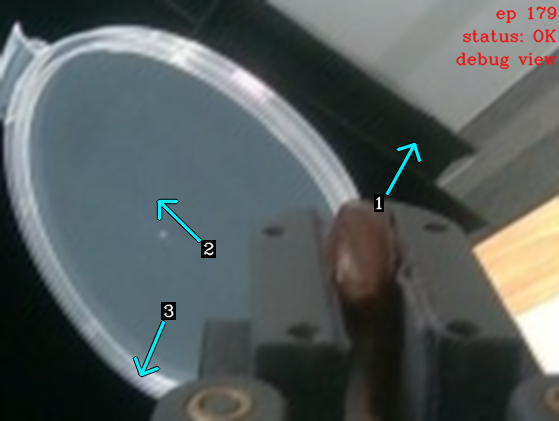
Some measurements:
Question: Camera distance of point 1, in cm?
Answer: The depth is 204.6 centimeters.

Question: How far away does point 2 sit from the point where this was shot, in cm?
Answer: It's roughly 27.0 centimeters from the lens.

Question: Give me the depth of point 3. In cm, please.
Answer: Estimated at 32.3 centimeters.

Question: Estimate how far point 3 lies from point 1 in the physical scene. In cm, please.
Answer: About 178.1 centimeters.

